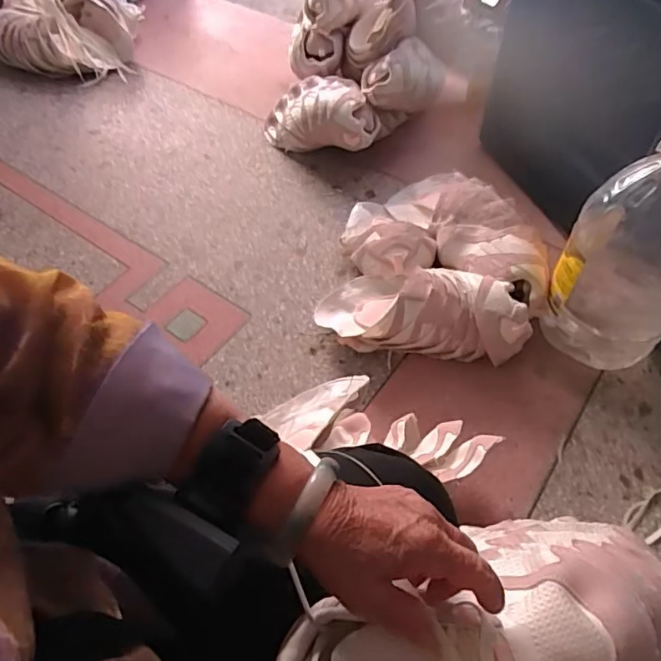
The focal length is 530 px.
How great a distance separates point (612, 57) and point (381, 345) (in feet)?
2.37

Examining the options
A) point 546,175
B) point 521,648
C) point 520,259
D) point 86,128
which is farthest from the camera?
point 86,128

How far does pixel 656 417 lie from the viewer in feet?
2.95

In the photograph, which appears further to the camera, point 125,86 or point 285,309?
point 125,86

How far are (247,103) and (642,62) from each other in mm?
987

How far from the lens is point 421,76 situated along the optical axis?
1.29 m

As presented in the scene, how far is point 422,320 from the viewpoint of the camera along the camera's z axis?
898 millimetres

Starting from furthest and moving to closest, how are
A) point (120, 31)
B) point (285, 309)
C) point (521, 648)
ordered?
point (120, 31), point (285, 309), point (521, 648)

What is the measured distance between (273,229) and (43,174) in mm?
647

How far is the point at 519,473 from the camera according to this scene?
852 millimetres

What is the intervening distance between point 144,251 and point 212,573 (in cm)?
100.3

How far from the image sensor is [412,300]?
0.89 metres

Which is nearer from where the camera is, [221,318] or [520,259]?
[520,259]

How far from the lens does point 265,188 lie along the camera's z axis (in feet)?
4.14

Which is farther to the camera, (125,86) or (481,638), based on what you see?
(125,86)

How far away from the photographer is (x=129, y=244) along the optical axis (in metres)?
1.20

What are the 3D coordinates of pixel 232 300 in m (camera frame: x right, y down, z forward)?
(-0.200, -0.062, 1.072)

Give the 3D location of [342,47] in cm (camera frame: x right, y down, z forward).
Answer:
(3.1, -72.8, 135.2)

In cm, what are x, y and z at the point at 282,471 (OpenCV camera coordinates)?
(-2.7, 7.9, 29.5)

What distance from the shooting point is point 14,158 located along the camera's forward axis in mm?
1367

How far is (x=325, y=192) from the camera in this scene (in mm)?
1247

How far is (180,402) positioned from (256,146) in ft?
4.01

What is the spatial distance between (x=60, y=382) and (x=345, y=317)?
713mm
